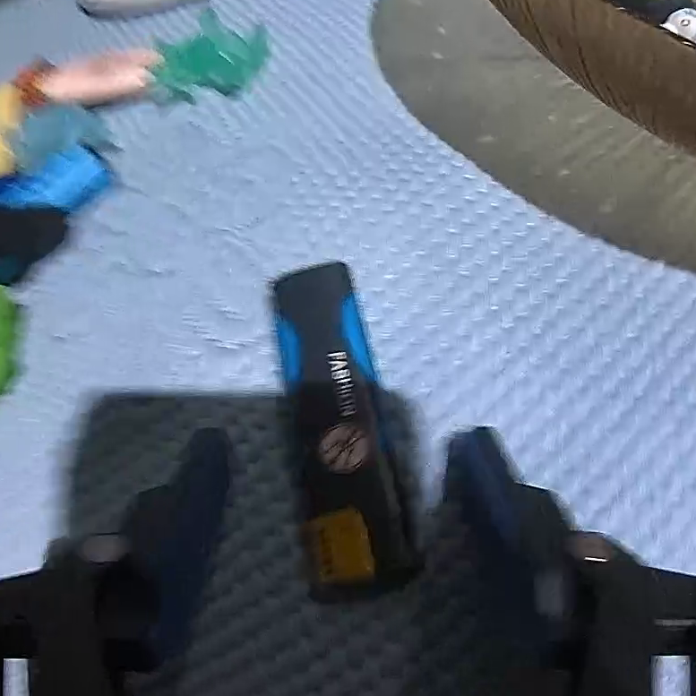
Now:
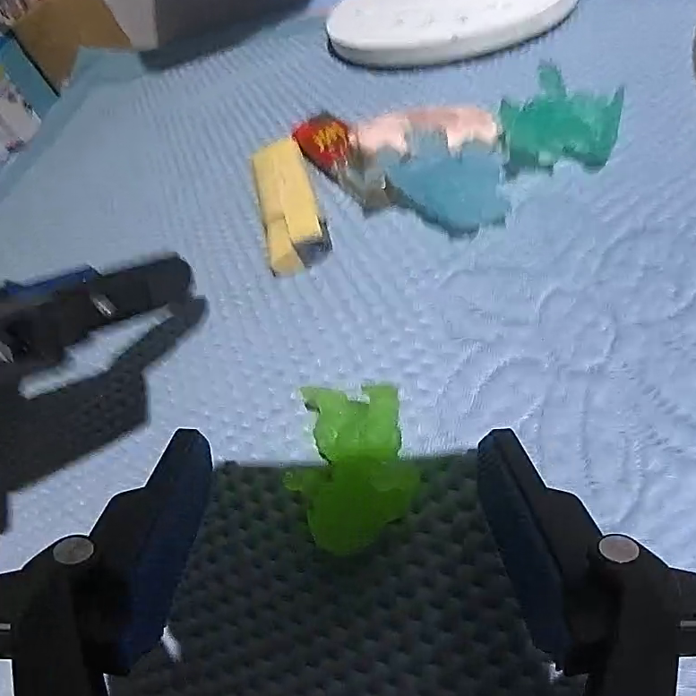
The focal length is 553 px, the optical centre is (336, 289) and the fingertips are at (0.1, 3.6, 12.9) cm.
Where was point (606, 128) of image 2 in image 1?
[247, 59]
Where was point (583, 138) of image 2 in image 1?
[222, 71]
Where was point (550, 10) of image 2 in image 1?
out of view
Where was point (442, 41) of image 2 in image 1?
out of view
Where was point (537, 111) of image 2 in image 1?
[187, 49]
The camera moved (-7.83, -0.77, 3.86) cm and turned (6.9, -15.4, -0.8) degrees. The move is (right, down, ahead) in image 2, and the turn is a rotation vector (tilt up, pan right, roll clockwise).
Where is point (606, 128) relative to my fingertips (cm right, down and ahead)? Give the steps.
In image 1: (247, 59)
Lens distortion: too large to triangulate
Estimated depth ≈ 18.3 cm
Right of the camera ≈ 10.1 cm
Down from the camera ≈ -6.0 cm
Offset = (right, down, depth) - fingertips = (10.1, -6.0, 18.3) - (0.1, 3.6, 12.9) = (10.0, -9.6, 5.4) cm
Between the fingers? no
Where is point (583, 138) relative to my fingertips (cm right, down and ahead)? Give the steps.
In image 1: (222, 71)
Lens distortion: too large to triangulate
Estimated depth ≈ 18.6 cm
Right of the camera ≈ 9.2 cm
Down from the camera ≈ -5.7 cm
Offset = (right, down, depth) - fingertips = (9.2, -5.7, 18.6) - (0.1, 3.6, 12.9) = (9.1, -9.3, 5.7) cm
Between the fingers? no
